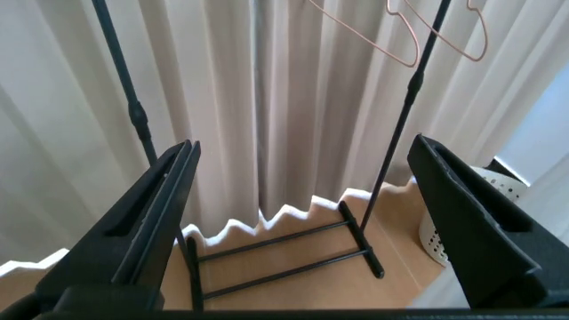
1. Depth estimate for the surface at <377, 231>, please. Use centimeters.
139.8 cm
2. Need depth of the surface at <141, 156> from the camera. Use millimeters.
965 mm
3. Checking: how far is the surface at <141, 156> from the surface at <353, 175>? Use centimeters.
94.2 cm
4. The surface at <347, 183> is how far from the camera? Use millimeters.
1420 mm
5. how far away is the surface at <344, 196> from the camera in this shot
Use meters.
1.542 m
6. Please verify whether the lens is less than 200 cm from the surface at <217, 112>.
Yes
